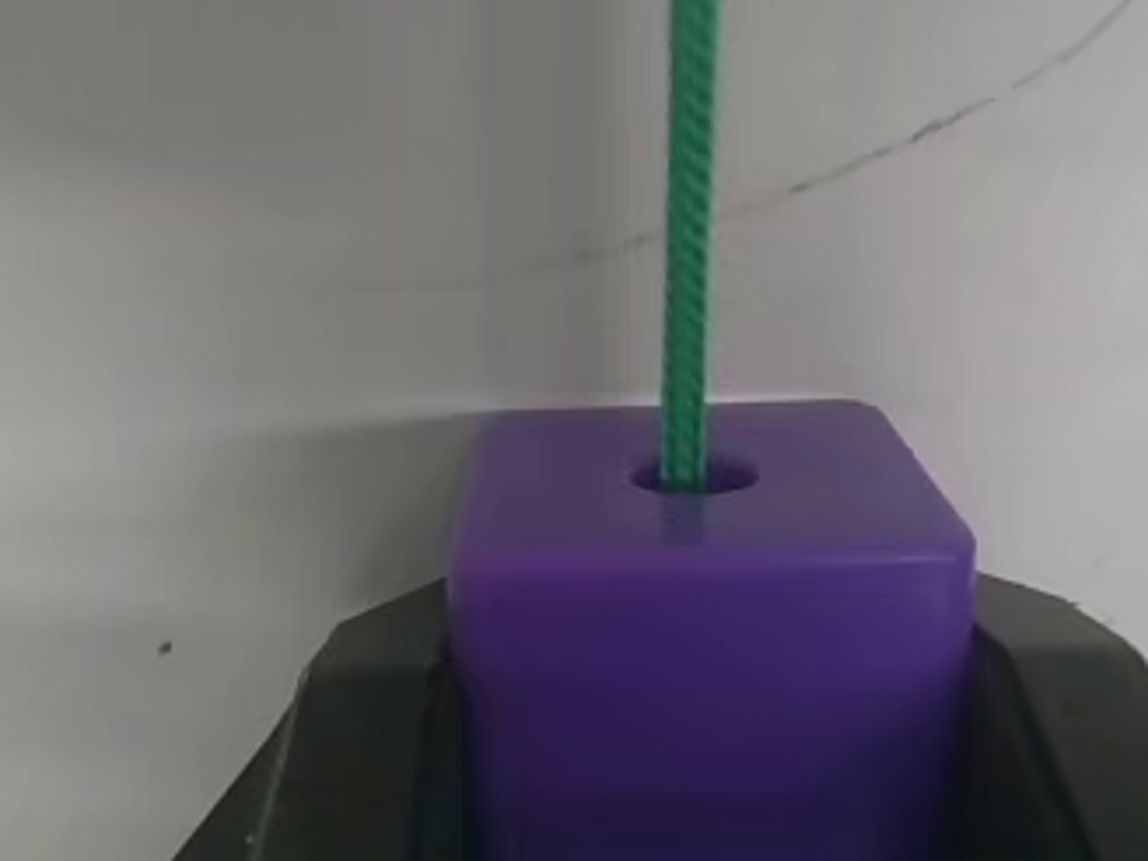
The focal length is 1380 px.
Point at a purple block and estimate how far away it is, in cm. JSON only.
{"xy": [708, 680], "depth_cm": 7.5}
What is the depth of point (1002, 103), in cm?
8.9
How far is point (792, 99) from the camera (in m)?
0.089
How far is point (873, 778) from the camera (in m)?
0.077
